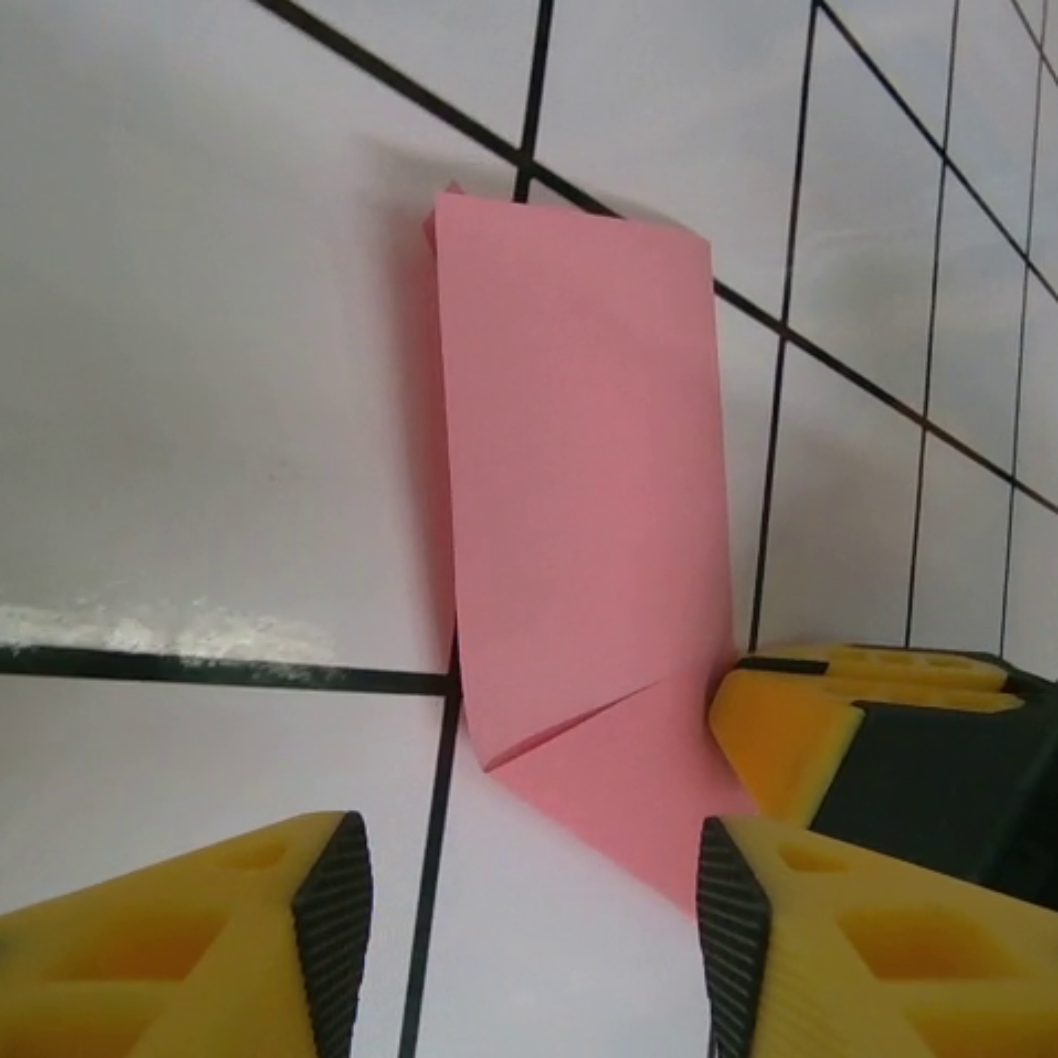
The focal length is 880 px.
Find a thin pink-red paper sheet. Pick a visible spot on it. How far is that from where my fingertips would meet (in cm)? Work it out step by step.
Where the fingertips would meet: pixel (534, 853), depth ≈ 9.4 cm
Thin pink-red paper sheet: pixel (582, 385), depth ≈ 17.8 cm
Ahead = object depth − fingertip depth = 17.8 − 9.4 = 8.4 cm
Right of the fingertips ≈ 1.1 cm
Down from the fingertips ≈ -6.5 cm
Distance = √(ahead² + right² + down²) = √(8.4² + 1.1² + (-6.5)²) = 10.7 cm
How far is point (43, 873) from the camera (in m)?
0.110
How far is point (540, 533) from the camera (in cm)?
17.1
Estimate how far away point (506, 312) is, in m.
0.163
